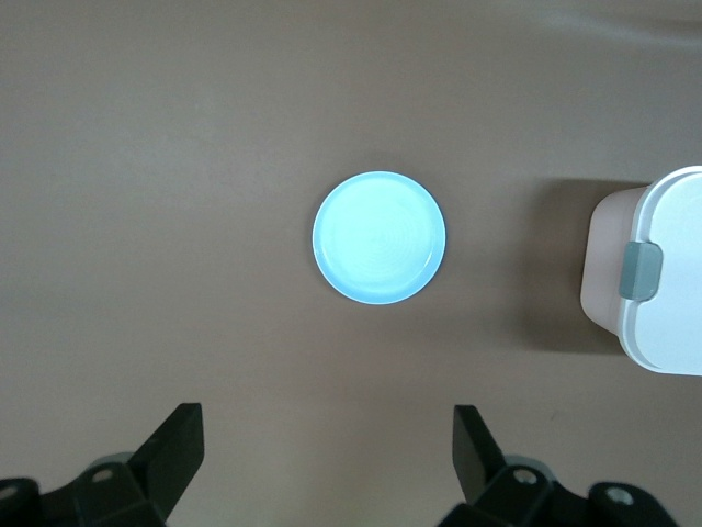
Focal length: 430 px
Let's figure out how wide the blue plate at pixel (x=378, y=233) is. The physical width of the blue plate at pixel (x=378, y=233) comes out to 7.3 in.
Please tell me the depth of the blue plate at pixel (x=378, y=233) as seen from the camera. Seen from the camera, the blue plate at pixel (x=378, y=233) lies at a depth of 23.9 in.
